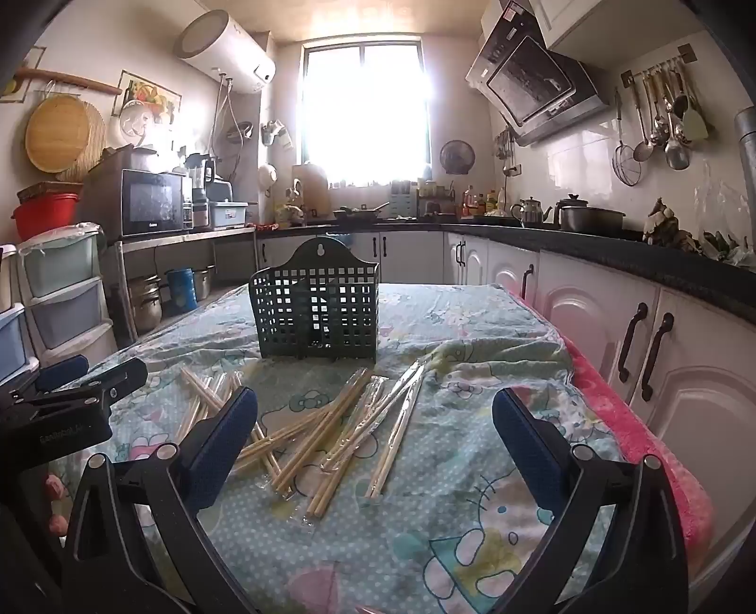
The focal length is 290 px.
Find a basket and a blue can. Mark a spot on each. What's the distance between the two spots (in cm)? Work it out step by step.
Basket: at (316, 303), depth: about 38.8 cm
Blue can: at (182, 278), depth: about 109.9 cm
Offset in the image plane: about 80.3 cm
Depth offset = 109.9 - 38.8 = 71.1 cm
Distance = sqrt(offset in the image plane^2 + depth offset^2) = sqrt(80.3^2 + 71.1^2) = 107.3 cm
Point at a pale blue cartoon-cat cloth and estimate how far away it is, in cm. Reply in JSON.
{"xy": [455, 525], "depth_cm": 14.6}
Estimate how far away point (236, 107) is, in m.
1.723
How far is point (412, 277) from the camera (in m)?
1.880
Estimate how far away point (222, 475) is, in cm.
7.2
